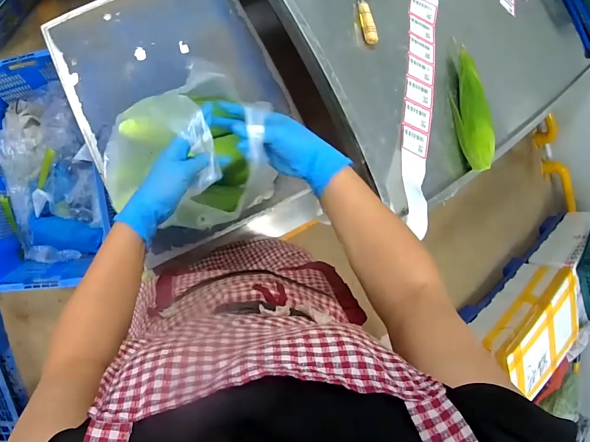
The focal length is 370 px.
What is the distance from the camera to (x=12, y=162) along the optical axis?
0.983m

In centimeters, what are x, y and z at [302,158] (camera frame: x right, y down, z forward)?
(1.0, -7.6, 45.3)

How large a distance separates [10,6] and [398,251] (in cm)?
146.5

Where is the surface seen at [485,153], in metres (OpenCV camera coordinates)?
(0.400, -0.126, 0.683)

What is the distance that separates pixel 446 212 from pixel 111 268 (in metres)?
1.572

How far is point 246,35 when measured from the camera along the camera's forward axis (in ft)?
2.542

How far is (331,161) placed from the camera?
44.9 centimetres

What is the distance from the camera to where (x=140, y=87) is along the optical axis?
0.688 m

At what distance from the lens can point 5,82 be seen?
91.2cm

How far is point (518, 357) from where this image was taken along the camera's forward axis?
1.298m

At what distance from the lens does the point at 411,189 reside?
0.662 metres

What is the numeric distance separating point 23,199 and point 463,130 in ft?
4.307

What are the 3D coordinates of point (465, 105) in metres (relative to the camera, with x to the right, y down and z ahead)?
(0.367, -0.223, 0.686)

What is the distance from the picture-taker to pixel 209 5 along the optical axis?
0.739 m

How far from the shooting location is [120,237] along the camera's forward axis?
381 millimetres
